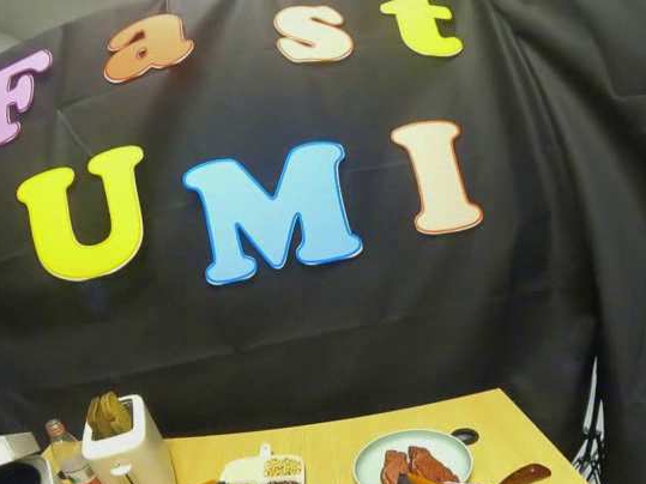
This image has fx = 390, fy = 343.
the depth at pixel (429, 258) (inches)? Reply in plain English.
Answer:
Seen from the camera, pixel (429, 258) lies at a depth of 33.1 in.
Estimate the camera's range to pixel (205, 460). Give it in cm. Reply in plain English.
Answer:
The distance between the lens and pixel (205, 460) is 61.4 cm.
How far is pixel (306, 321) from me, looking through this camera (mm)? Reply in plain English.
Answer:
The distance between the lens and pixel (306, 321) is 811 mm.
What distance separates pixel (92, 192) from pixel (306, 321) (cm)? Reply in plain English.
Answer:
Going straight from pixel (92, 192) to pixel (306, 321) covers 57.4 cm.
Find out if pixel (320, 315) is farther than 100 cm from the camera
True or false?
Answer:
False
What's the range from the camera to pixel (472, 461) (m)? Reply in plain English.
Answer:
Looking through the camera, pixel (472, 461) is about 0.511 m away.
